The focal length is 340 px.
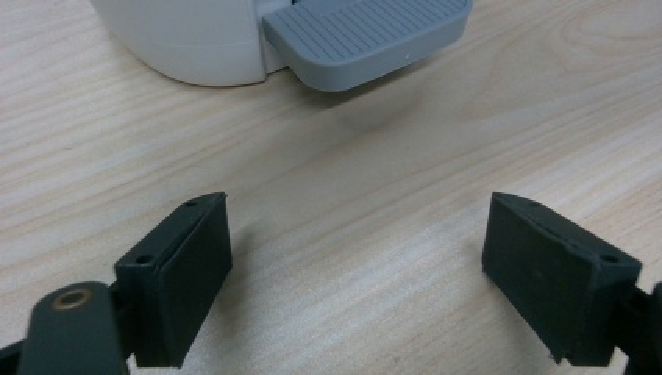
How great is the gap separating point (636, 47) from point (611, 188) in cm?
8.8

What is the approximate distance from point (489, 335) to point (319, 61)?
9.5cm

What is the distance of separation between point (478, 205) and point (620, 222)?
4.8 centimetres

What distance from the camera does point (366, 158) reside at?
0.12 m

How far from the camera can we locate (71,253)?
105 millimetres

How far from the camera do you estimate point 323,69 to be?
4.13 inches

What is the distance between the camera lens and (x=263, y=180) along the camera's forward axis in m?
0.12

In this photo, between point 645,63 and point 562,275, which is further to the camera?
point 645,63

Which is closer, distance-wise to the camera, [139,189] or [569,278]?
[569,278]

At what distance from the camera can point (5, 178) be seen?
0.12 meters

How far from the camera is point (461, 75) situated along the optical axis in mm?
147

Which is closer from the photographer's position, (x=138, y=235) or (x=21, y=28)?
(x=138, y=235)

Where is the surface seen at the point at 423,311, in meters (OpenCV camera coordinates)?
(0.027, 0.036, 0.099)

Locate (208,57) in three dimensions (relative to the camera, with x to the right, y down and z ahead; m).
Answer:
(-0.045, -0.048, 0.124)

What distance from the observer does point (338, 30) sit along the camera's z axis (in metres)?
0.11

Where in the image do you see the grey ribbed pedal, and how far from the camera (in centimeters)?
(367,38), 10.9 centimeters

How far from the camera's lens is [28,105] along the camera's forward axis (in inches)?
5.29

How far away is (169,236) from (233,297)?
0.04m
